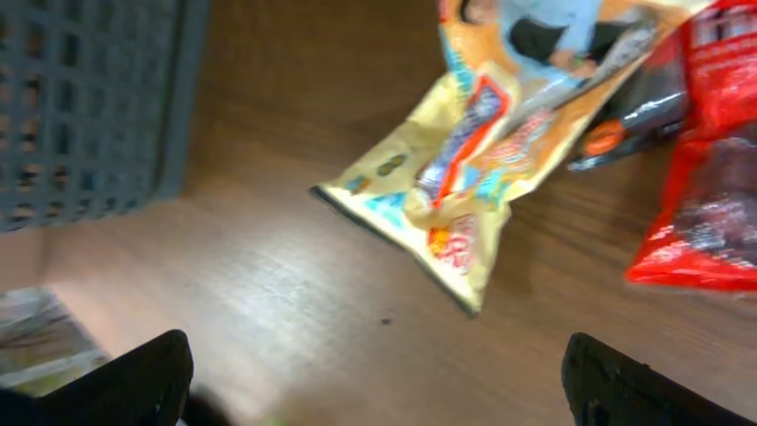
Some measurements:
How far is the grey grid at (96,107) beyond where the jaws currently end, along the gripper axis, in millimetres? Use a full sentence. The approach depth from the fingertips to the grey grid at (96,107) is about 279 mm.
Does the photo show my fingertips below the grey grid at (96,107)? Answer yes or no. Yes.
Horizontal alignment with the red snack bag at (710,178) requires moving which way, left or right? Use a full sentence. To reach the red snack bag at (710,178), the hand has to go right.
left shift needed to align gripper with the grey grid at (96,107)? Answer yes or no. yes
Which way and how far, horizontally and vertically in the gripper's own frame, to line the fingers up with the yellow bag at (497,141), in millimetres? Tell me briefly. You'd move 63 mm right and 21 mm up.
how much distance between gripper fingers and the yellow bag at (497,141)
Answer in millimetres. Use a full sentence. Distance from the claw tips to the yellow bag at (497,141) is estimated at 143 mm.
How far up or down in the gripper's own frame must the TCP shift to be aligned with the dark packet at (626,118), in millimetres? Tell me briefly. Move the gripper 33 mm up.
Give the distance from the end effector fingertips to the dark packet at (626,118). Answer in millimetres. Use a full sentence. The dark packet at (626,118) is located 184 mm from the end effector's fingertips.
